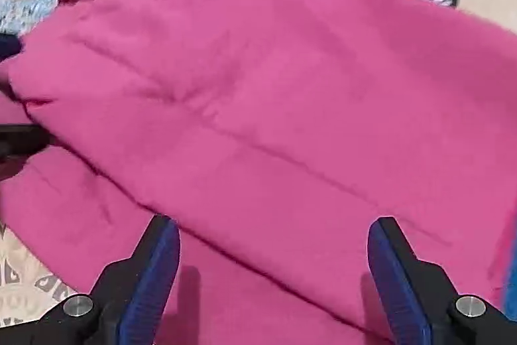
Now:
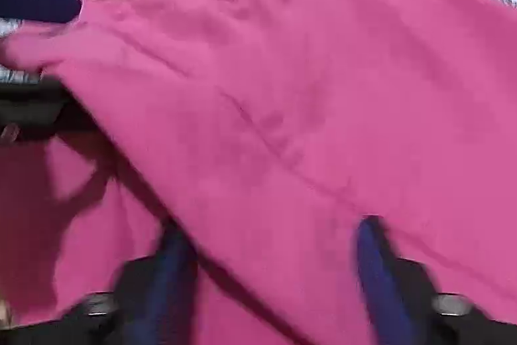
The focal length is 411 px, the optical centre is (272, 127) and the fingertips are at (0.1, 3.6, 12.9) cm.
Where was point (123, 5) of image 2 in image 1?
[87, 7]
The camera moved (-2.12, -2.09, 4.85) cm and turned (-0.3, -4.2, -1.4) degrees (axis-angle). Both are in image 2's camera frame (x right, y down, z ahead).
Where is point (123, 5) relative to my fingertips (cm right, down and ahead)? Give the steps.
In image 1: (87, 7)
Lens distortion: too large to triangulate
Depth ≈ 19.2 cm
Right of the camera ≈ -7.5 cm
Down from the camera ≈ -6.2 cm
From the fingertips = (right, down, depth) − fingertips = (-7.5, -6.2, 19.2) − (0.1, 3.6, 12.9) = (-7.6, -9.8, 6.3) cm
Between the fingers? no
